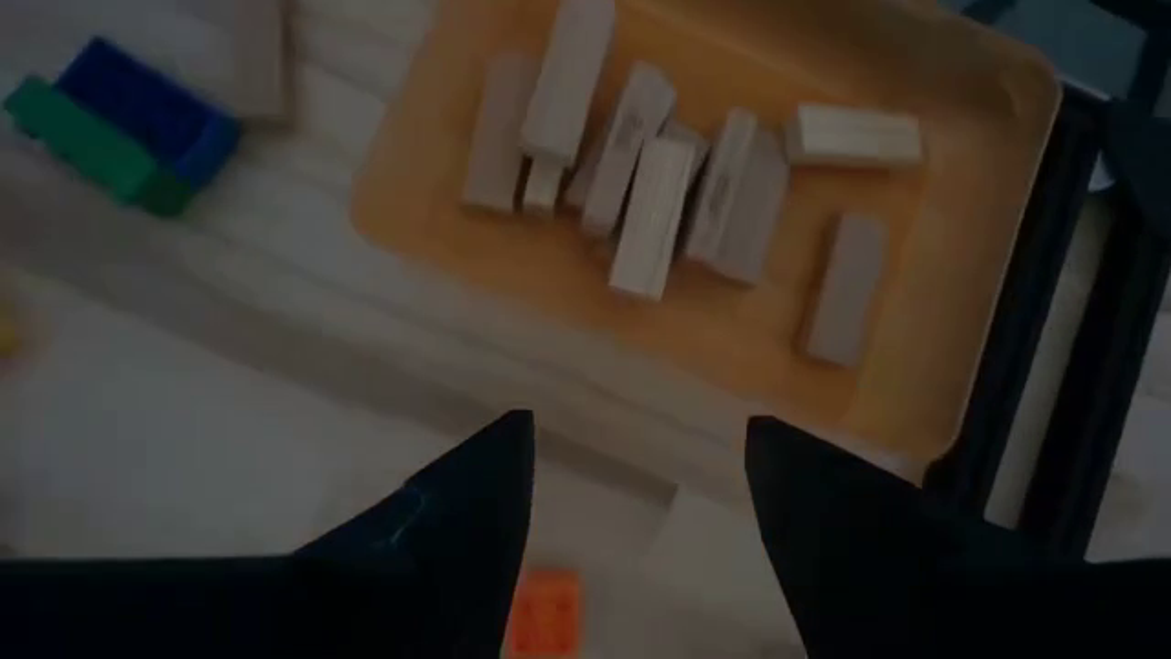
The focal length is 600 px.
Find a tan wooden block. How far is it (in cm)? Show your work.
Position in the image: (582, 28)
Opposite edges: (543, 70), (595, 86)
Apparent size = √((595 − 543)² + (86 − 70)²) = 54 px
Real size ≈ 2.4 cm
Distance = focal length × real size ÷ apparent size = 600 × 2.4 ÷ 54 = 26.7 cm
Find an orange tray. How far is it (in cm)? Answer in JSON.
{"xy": [762, 55], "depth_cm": 30.8}
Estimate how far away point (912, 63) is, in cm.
28.1
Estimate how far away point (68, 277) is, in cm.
27.1
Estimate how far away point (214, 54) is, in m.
0.286
